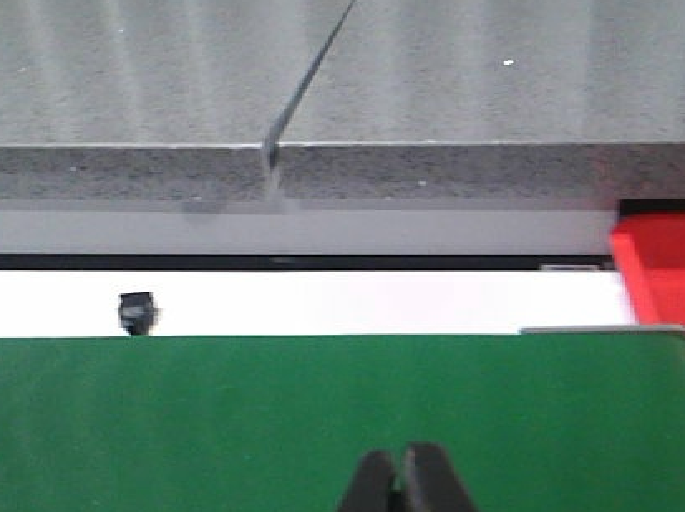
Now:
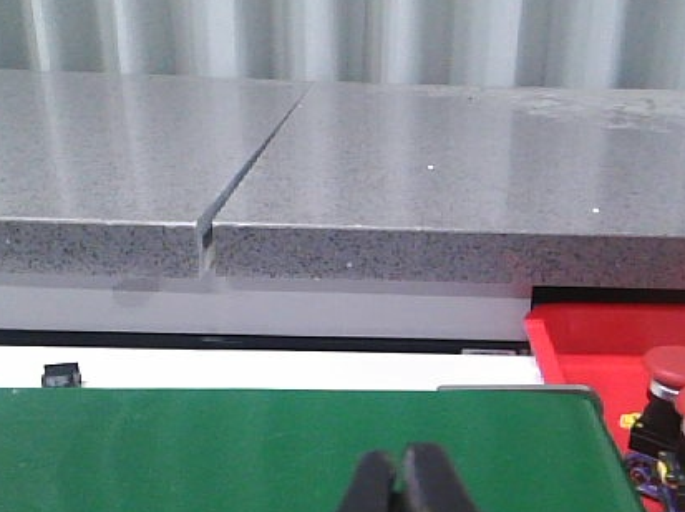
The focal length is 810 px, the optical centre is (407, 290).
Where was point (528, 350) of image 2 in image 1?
[614, 265]
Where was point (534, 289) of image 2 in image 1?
[623, 202]
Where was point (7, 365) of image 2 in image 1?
[82, 294]
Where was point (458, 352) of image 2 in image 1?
[541, 268]
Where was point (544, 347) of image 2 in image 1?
[633, 265]
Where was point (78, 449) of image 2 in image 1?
[156, 405]
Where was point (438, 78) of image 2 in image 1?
out of view
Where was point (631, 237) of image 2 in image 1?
out of view
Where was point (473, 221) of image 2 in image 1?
[554, 129]
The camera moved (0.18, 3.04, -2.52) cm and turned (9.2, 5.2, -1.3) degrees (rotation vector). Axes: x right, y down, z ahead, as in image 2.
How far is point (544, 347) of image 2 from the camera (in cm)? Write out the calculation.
Match in image 1: (633, 265)
Lens distortion: small
Corrected for the turn = (633, 265) rotated by (-9.2, -5.2, 1.3) degrees = (556, 399)
Shift in y = 399 - 347 = 52 px
Pixels from centre = 399 - 290 = 109 px
Depth = (focal length · move down - pixels from centre · move ahead) / shift = (810 · 3.04 - 109 · (-2.52)) / 52 = (2462.4 - (-274.68)) / 52 = 2737.08 / 52 = 52.6 cm
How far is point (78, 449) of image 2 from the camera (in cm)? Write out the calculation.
Match in image 1: (156, 405)
Lens distortion: small
Corrected for the turn = (156, 405) rotated by (-9.2, -5.2, 1.3) degrees = (57, 541)
Shift in y = 541 - 449 = 92 px
Pixels from centre = 541 - 290 = 251 px
Depth = (focal length · move down - pixels from centre · move ahead) / shift = (810 · 3.04 - 251 · (-2.52)) / 92 = (2462.4 - (-632.52)) / 92 = 3094.92 / 92 = 33.6 cm
